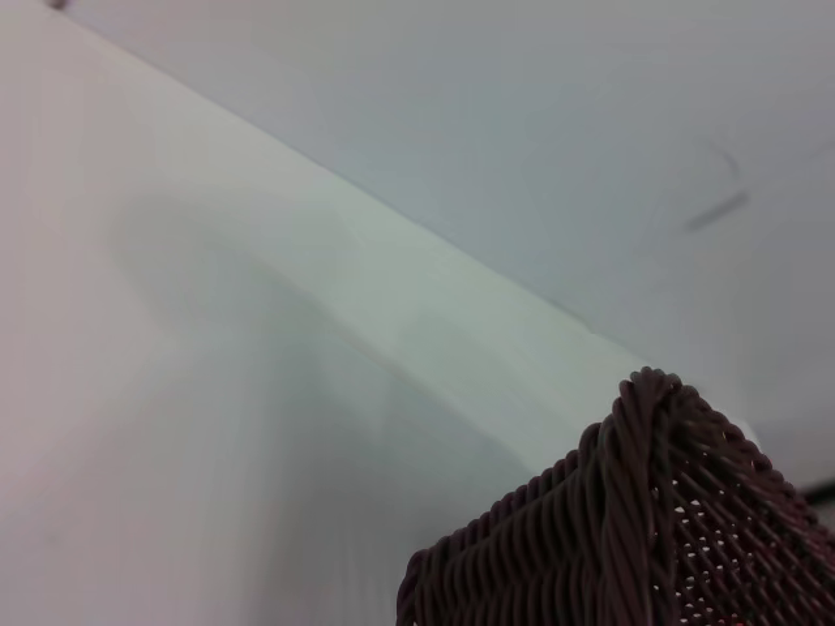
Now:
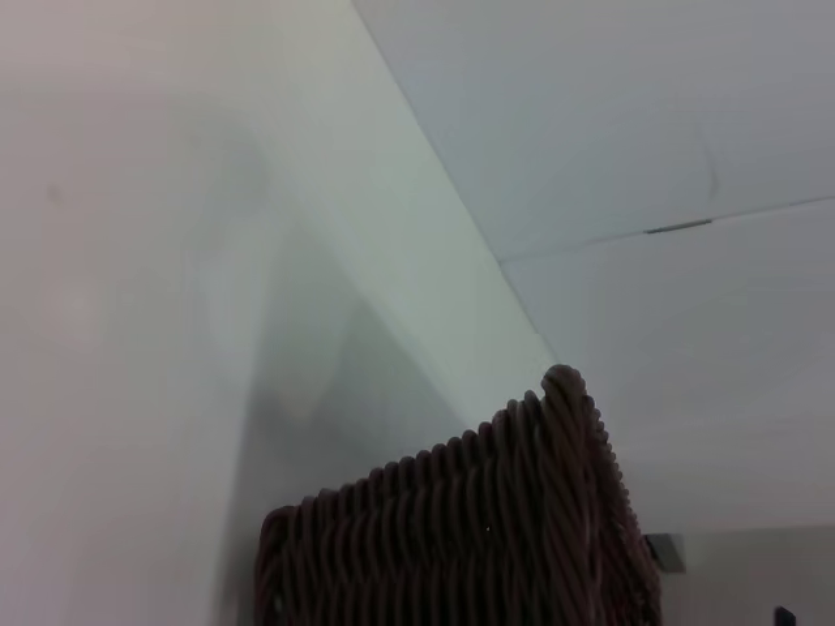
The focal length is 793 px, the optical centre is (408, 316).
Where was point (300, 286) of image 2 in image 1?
[326, 477]
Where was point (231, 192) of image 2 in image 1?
[229, 434]
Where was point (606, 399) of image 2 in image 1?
[727, 385]
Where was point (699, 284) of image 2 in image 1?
[771, 261]
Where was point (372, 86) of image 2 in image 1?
[359, 228]
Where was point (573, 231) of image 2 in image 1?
[616, 259]
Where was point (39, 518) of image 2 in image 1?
out of view
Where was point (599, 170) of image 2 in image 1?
[614, 202]
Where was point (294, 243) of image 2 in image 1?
[308, 440]
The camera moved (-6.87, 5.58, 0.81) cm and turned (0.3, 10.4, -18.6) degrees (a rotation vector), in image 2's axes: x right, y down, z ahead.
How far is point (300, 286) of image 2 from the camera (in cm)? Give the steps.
Same point in image 1: (326, 477)
Lens distortion: small
With the camera's turn undone = (326, 477) rotated by (-0.3, -10.4, 18.6) degrees = (128, 428)
Parallax in x = 128 - 300 = -172 px
Pixels from centre = 128 - 408 = -280 px
Depth = (focal length * move right - pixels from centre * move ahead) / parallax = (793 * (-6.87) - (-280) * 0.81) / (-172) = (-5447.91 - (-226.8)) / (-172) = -5221.11 / (-172) = 30.4 cm
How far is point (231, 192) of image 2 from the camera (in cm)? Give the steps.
Same point in image 1: (229, 434)
Lens distortion: small
With the camera's turn undone = (229, 434) rotated by (-0.3, -10.4, 18.6) degrees = (40, 354)
Parallax in x = 40 - 231 = -191 px
Pixels from centre = 40 - 408 = -368 px
Depth = (focal length * move right - pixels from centre * move ahead) / parallax = (793 * (-6.87) - (-368) * 0.81) / (-191) = (-5447.91 - (-298.08)) / (-191) = -5149.83 / (-191) = 27.0 cm
